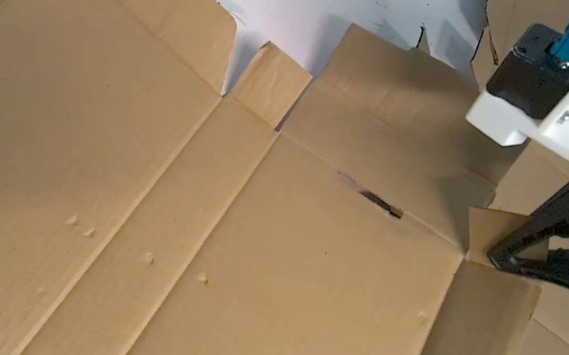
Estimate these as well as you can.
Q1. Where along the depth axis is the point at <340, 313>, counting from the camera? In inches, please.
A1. I'd say 13.0 in.

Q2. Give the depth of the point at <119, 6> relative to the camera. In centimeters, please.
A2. Maybe 35.1 cm.

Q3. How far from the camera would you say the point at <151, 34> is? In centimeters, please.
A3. Close to 35.3 cm.

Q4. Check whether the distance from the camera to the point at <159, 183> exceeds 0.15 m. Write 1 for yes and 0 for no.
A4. 1

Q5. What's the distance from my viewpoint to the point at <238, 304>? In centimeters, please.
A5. Roughly 30.3 cm.

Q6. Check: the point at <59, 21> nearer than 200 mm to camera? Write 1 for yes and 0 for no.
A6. 0

